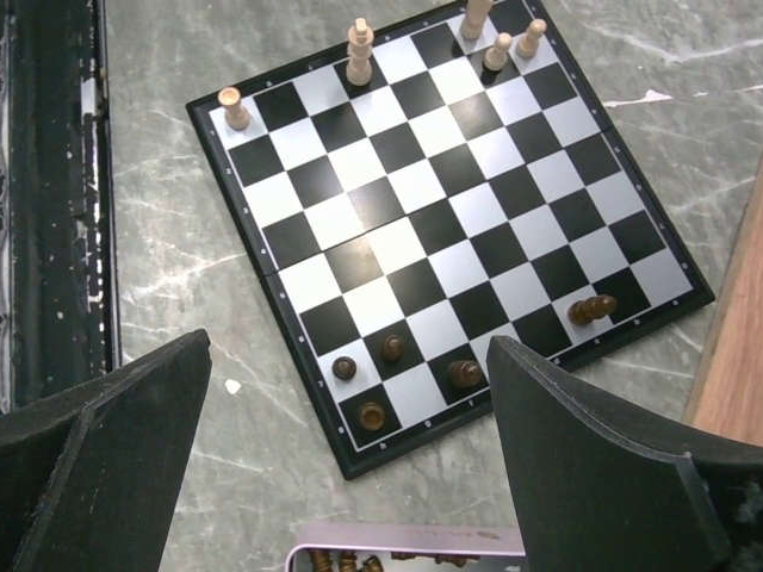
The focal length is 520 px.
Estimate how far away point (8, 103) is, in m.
0.379
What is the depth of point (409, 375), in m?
0.336
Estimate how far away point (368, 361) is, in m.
0.337
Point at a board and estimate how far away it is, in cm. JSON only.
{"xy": [446, 207], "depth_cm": 36.0}
